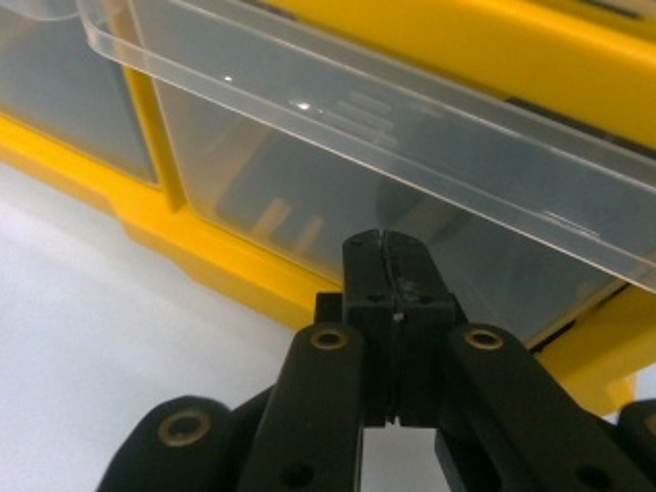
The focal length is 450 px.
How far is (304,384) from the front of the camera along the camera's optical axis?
63mm

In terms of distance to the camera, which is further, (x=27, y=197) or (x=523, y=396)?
(x=27, y=197)

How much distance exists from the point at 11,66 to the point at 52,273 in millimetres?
68

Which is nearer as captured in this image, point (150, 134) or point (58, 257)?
point (150, 134)

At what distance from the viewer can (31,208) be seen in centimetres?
17.3

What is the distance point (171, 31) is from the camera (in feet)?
0.27

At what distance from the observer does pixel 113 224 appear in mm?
172

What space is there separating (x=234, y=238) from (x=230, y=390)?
4.9cm

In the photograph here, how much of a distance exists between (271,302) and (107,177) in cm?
7.2

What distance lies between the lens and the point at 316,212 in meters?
0.12

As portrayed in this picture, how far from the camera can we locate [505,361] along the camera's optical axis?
0.07 meters

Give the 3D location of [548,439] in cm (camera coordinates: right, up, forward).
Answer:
(2.6, -2.3, 5.2)

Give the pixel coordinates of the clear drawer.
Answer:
(435, 140)

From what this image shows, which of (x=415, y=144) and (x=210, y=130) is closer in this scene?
(x=415, y=144)

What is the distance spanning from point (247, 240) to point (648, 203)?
0.11 m

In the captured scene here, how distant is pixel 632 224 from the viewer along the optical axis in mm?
68

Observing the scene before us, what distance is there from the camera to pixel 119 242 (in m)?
0.17

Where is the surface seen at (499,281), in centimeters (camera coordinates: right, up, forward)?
(4.1, -0.9, 10.6)
